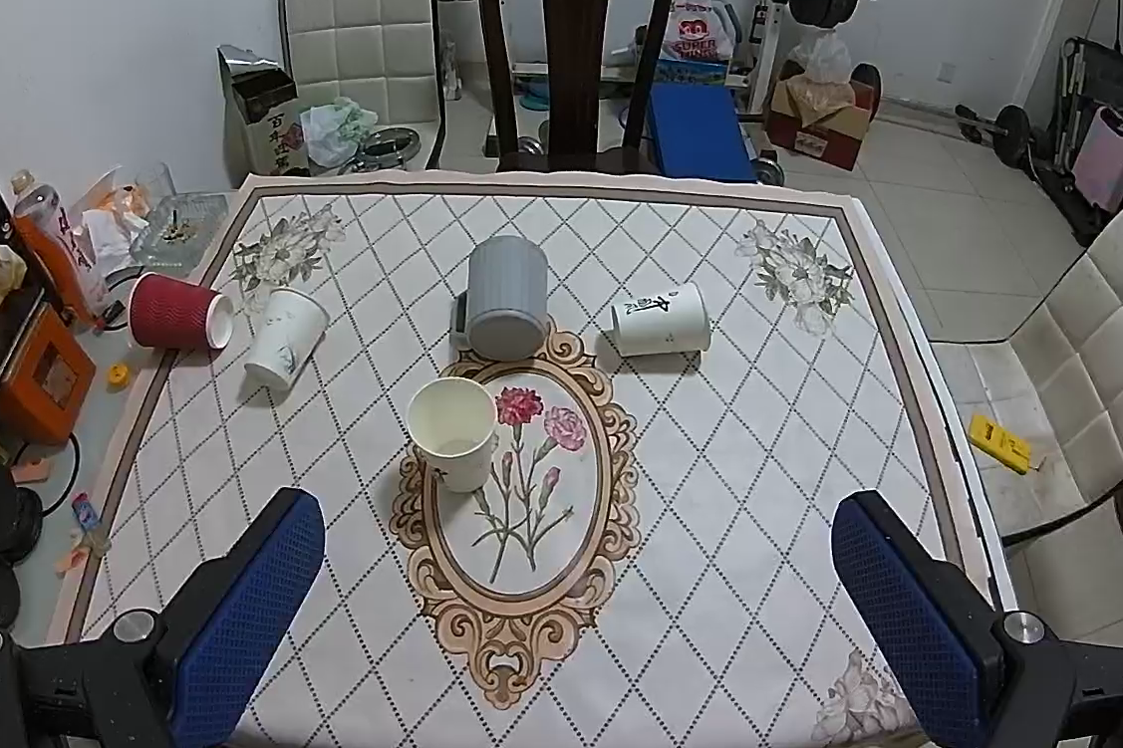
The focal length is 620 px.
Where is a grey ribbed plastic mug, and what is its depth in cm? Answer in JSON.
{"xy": [507, 296], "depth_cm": 56.8}
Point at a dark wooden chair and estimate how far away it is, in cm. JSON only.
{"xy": [575, 40], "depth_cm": 124.0}
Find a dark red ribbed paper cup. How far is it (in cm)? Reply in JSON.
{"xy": [178, 313], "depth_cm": 55.5}
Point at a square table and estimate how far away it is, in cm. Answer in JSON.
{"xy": [780, 539], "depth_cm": 49.4}
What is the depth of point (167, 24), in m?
0.837
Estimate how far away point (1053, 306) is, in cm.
91.5
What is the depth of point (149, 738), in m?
0.047
